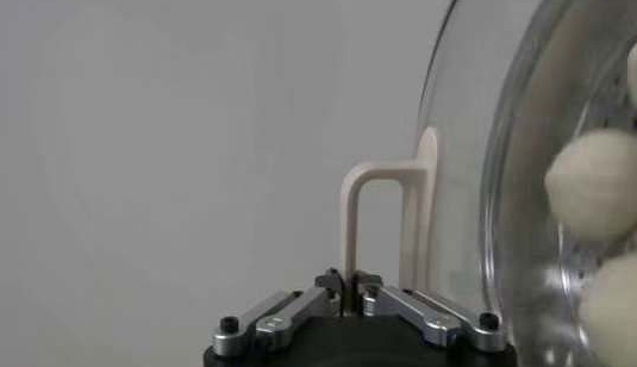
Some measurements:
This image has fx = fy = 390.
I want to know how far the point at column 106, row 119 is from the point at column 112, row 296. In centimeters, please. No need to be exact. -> 27 cm.
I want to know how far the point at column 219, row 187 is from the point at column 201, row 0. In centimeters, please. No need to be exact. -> 27 cm.
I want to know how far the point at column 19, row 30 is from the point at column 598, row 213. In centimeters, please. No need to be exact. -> 74 cm.
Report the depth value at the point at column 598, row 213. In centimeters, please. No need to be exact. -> 27 cm.
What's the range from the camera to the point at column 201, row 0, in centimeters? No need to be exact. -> 56 cm.
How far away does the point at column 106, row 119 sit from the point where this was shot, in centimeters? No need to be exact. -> 58 cm.
